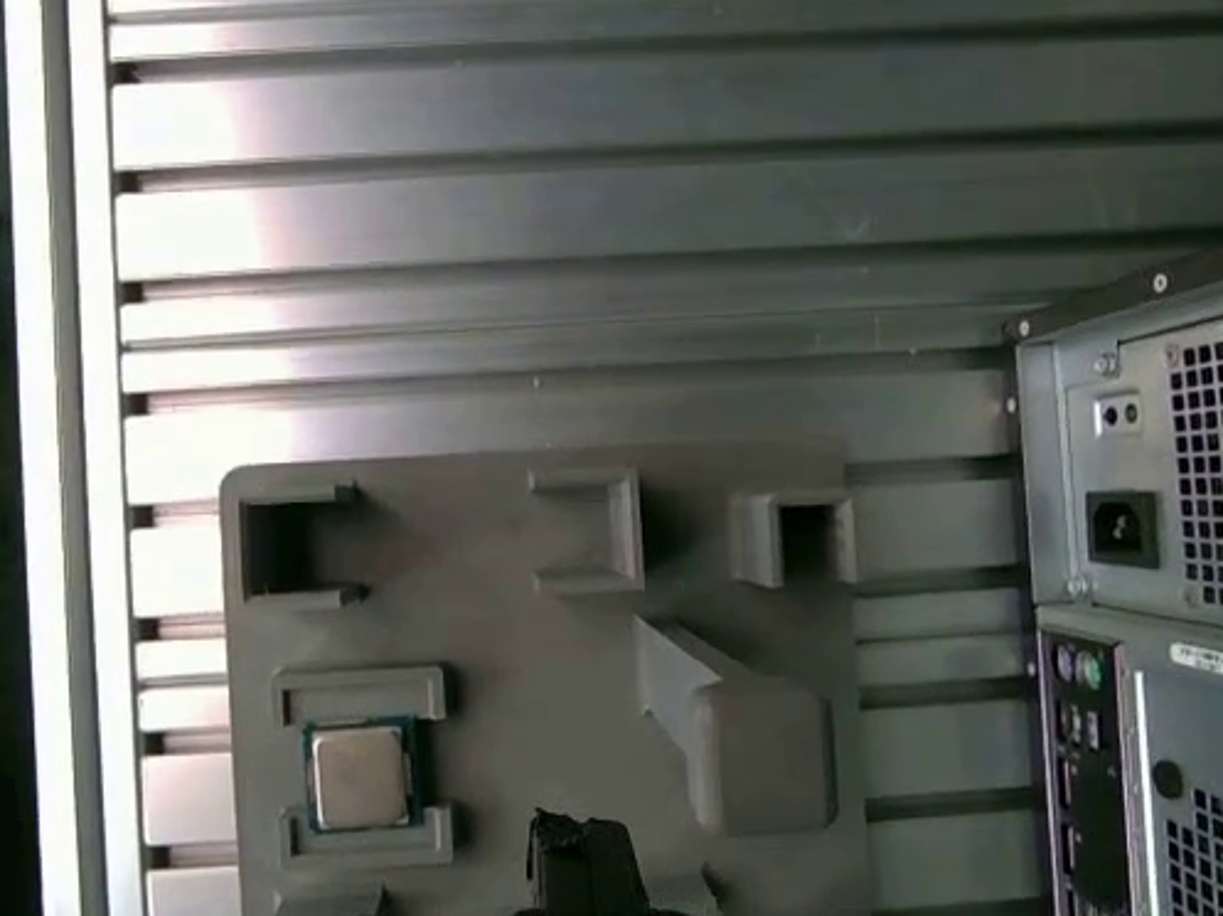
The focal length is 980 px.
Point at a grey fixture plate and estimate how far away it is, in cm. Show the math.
Location: (441, 542)
Opposite edges: (233, 716), (855, 684)
Size in the image = √((855 - 233)² + (716 - 684)²) = 623 px
Real size ≈ 21.7 cm
Distance = focal length × real size / size in the image = 980 × 21.7 / 623 = 34.1 cm
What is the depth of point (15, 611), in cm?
118.2
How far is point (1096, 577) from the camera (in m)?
0.325
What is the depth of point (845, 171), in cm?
35.2
